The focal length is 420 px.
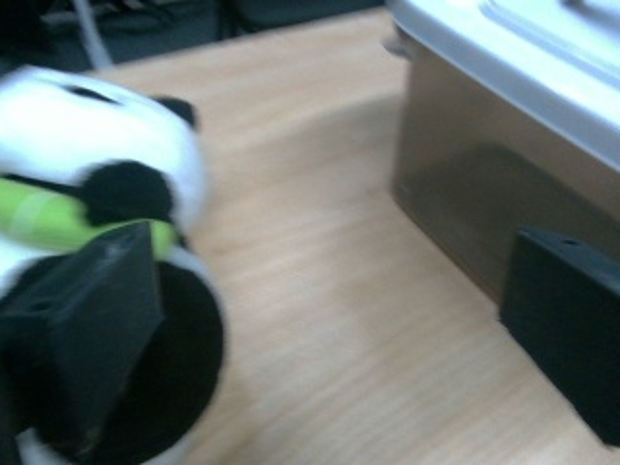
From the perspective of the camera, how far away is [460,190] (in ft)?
0.782

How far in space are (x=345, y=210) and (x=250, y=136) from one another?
0.341 feet

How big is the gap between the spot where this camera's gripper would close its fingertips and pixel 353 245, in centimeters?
15.8

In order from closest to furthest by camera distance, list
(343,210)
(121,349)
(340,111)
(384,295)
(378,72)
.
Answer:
(121,349)
(384,295)
(343,210)
(340,111)
(378,72)

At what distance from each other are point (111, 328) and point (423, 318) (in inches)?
7.71

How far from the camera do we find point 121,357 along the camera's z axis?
77 millimetres

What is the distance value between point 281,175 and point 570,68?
0.605ft

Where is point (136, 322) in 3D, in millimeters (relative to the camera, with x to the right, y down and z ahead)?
(-35, 18, 84)

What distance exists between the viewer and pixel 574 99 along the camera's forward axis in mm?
162

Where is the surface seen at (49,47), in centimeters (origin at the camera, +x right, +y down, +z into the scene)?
(-84.0, -59.7, 130.0)

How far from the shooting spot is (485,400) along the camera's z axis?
0.697ft

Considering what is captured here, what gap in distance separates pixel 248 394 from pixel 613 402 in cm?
16.5

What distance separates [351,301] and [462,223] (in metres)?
0.078

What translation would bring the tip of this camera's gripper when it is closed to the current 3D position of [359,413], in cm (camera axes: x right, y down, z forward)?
(1.9, 8.1, 9.1)

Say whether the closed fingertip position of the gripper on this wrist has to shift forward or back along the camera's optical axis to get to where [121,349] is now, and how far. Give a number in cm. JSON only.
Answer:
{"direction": "back", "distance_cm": 3.6}

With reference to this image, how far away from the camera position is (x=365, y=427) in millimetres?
200

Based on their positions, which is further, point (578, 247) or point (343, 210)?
point (343, 210)

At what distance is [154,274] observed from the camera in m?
0.092

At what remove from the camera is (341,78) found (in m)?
0.394

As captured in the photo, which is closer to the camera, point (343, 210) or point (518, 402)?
point (518, 402)

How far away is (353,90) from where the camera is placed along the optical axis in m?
0.383

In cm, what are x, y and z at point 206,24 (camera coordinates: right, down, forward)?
(-43.4, -87.4, 173.1)

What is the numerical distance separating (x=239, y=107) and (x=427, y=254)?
0.660 feet

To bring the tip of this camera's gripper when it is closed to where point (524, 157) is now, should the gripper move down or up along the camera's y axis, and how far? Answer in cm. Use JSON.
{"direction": "up", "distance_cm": 4.1}

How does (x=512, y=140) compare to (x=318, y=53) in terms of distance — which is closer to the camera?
(x=512, y=140)

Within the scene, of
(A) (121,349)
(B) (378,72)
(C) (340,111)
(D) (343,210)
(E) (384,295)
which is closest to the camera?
(A) (121,349)

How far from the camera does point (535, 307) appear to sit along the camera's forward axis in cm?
8.8
